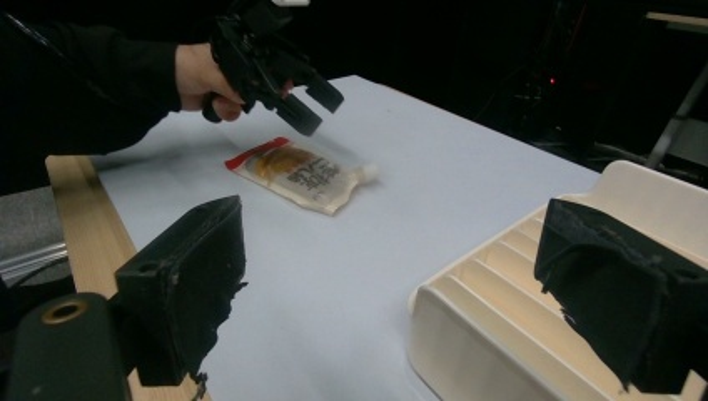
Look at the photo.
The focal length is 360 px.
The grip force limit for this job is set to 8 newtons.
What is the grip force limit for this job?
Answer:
The grip force limit is 8 newtons.
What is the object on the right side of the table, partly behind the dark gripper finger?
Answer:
A cream plastic container with ridges
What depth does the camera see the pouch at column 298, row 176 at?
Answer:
0.390 metres
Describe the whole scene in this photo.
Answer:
A pale tabletop holds a food-style pouch and a cream-coloured plastic container with ridges inside. A person's hand wearing or holding a black gripper device reaches in from the upper left, and two dark gripper fingers frame the view in front. The background is mostly dark.
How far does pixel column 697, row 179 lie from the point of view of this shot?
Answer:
1.485 metres
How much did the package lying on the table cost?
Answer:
Can't tell from the photo.
